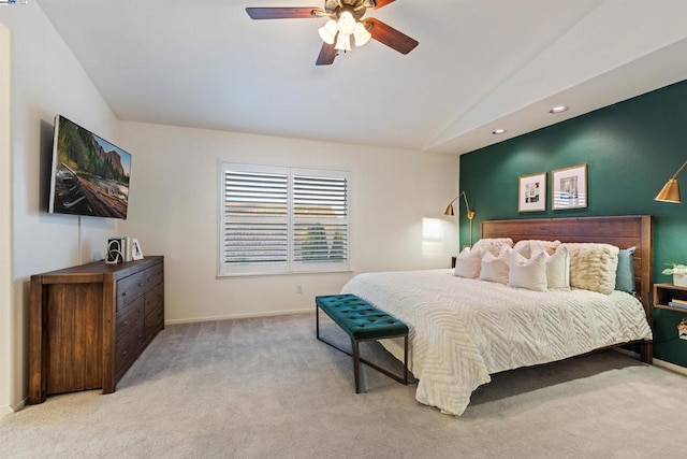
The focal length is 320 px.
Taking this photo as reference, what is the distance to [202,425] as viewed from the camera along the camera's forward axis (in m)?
1.96

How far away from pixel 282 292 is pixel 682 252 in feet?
13.9

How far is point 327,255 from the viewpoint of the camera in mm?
4762

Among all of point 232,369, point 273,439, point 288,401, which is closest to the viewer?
point 273,439

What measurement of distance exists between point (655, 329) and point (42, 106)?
5398mm

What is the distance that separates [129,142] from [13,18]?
202 cm

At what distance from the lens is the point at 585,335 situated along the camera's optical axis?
258cm

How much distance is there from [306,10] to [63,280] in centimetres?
242

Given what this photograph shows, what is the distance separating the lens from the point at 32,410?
2.08 metres

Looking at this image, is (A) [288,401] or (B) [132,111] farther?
(B) [132,111]

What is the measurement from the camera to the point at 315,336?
3.53 metres

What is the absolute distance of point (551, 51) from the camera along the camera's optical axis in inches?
118

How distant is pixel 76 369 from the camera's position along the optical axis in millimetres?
2314

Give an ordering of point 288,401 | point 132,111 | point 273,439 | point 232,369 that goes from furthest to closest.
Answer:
point 132,111 → point 232,369 → point 288,401 → point 273,439

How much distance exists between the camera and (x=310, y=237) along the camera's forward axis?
466 centimetres

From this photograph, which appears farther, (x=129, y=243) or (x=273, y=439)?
(x=129, y=243)

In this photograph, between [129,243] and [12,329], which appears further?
[129,243]

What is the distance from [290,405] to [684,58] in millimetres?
3805

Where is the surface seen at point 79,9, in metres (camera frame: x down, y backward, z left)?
(-1.63, -2.36, 1.95)

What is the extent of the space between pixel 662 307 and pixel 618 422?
1.35 meters

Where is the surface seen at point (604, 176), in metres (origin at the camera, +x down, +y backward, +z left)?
(-0.55, -3.33, -2.73)

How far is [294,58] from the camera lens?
3020mm

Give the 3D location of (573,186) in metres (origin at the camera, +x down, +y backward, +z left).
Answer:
(-0.49, -3.62, -2.62)
